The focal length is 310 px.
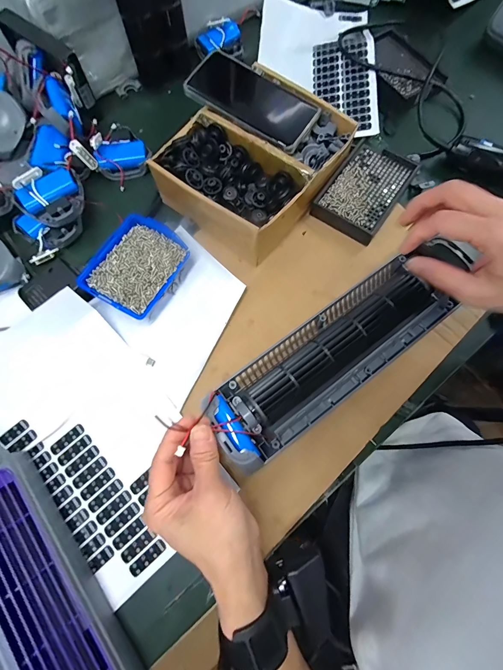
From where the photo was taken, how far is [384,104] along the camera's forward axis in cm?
46.5

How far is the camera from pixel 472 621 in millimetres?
170

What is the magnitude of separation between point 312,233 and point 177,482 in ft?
1.091

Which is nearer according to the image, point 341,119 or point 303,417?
point 303,417

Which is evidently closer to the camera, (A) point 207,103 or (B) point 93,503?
(B) point 93,503

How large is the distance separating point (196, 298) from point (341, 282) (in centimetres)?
18.4

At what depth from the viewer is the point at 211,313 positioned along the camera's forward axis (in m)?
0.376

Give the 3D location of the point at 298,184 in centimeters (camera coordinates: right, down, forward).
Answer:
(5.6, -18.0, 37.1)

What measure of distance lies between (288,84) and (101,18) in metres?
0.284

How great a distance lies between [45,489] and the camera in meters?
0.318

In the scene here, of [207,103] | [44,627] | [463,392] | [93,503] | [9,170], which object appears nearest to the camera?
[44,627]

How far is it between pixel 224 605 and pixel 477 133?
0.826m

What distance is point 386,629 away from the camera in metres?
0.200

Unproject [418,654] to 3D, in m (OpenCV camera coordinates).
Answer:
(0.094, 0.181, 0.175)

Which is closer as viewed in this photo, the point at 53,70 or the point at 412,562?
the point at 412,562

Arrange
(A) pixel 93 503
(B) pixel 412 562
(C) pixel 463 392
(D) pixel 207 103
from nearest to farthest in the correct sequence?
(B) pixel 412 562 → (A) pixel 93 503 → (D) pixel 207 103 → (C) pixel 463 392

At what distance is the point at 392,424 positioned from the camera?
13.50 inches

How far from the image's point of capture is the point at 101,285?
0.348 metres

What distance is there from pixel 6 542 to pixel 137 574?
11.9 cm

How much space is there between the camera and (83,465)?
12.91 inches

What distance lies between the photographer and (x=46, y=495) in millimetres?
316

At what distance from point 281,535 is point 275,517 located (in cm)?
1.6

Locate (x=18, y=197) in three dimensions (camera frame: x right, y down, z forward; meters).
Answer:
(-0.282, -0.166, 0.374)
